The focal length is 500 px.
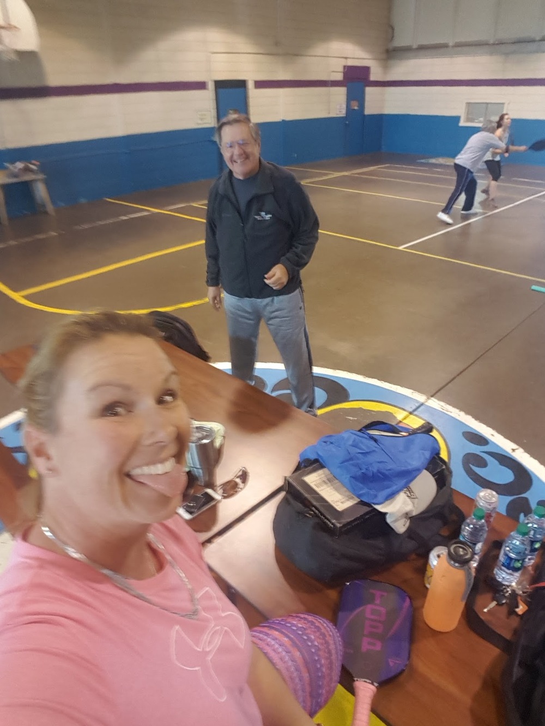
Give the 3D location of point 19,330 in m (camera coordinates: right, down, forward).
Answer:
(-2.42, -0.31, 4.77)

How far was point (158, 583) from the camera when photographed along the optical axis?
978mm

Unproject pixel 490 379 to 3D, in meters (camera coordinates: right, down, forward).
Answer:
(1.68, 0.13, 3.84)

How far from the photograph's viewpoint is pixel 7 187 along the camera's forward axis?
9.07 m

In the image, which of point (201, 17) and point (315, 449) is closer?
point (315, 449)

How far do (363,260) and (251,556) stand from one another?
5.50 metres

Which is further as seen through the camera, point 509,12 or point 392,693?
point 509,12

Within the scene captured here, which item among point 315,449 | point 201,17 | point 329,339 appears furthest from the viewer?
point 201,17

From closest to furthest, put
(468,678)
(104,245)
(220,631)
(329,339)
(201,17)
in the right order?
(220,631)
(468,678)
(329,339)
(104,245)
(201,17)

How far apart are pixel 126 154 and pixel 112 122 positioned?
2.12 feet

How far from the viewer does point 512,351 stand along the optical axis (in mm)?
4254

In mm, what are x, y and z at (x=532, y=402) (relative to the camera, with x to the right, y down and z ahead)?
(1837, 278, 3523)

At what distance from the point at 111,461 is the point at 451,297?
16.8ft

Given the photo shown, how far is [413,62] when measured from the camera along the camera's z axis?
1514cm

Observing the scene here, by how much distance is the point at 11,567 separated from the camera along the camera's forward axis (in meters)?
0.83

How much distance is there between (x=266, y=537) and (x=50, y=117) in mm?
10314

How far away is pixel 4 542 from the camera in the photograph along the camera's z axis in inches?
84.5

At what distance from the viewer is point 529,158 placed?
1366 cm

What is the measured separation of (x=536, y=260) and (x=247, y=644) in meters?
6.56

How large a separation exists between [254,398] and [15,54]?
9.29m

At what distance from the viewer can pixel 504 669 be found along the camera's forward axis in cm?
119

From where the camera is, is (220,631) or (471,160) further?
(471,160)

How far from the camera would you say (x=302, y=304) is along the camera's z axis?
2.98 meters
